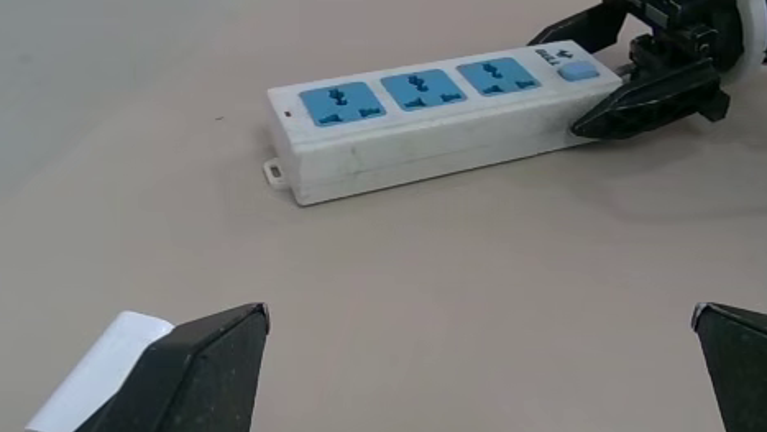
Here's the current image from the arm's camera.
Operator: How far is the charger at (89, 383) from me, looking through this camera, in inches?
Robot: 7.5 in.
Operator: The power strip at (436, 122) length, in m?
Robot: 0.165 m.
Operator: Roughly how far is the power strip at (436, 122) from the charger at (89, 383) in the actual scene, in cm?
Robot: 18.0 cm.
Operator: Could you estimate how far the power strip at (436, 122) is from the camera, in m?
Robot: 0.295 m.
